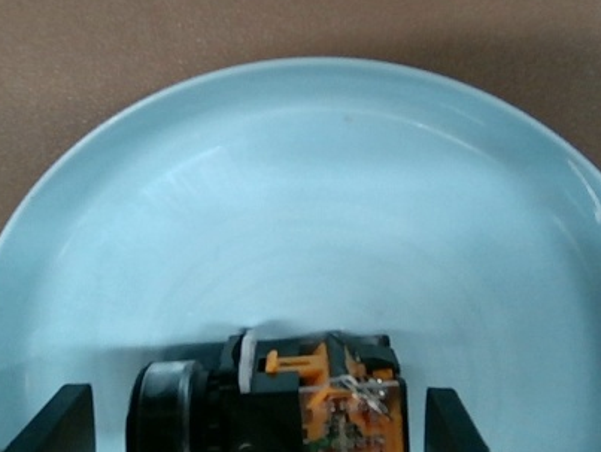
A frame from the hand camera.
Please report the distance between the lens and the light blue plate at (334, 196). Measure in millimeters. A rough figure will do. Answer in a sentence. From where the picture was taken, the light blue plate at (334, 196) is about 148 mm away.
